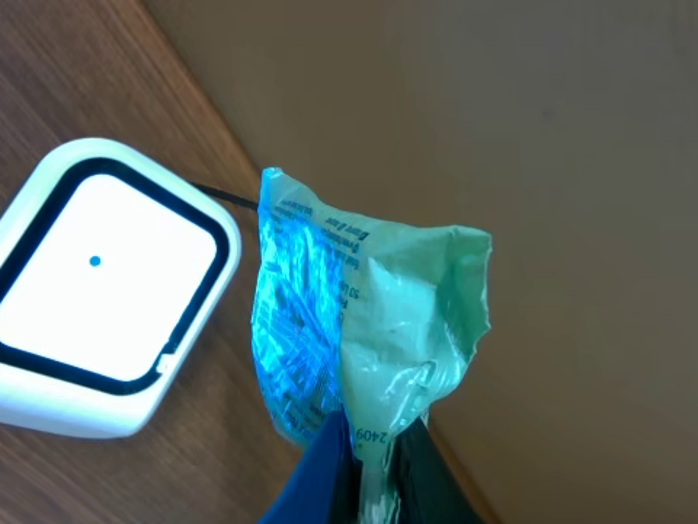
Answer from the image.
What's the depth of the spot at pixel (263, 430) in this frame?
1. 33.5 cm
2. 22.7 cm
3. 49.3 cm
1
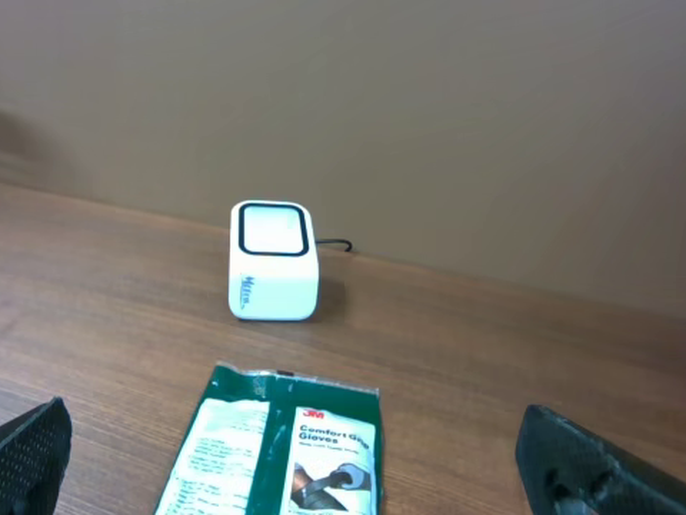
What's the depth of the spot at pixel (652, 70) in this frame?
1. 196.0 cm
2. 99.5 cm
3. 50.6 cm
3
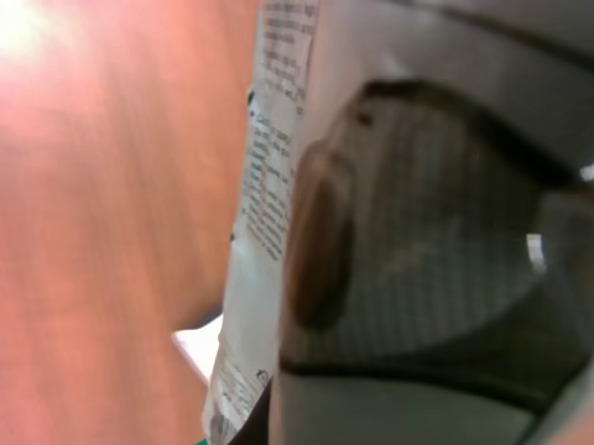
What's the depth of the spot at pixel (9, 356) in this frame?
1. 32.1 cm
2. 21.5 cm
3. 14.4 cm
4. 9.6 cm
1
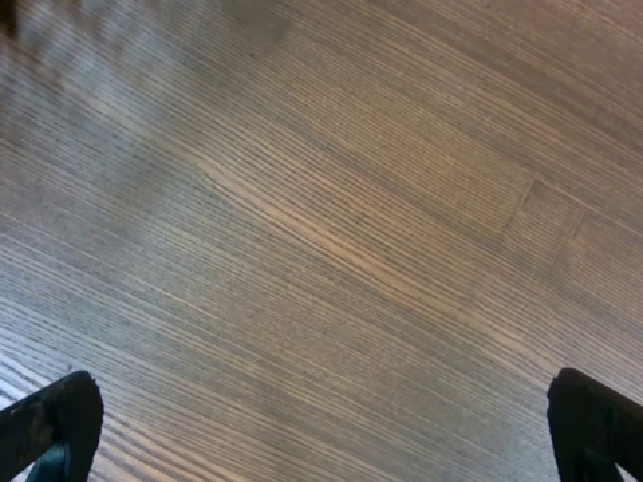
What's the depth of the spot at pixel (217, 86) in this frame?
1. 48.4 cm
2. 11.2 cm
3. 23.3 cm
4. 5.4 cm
3
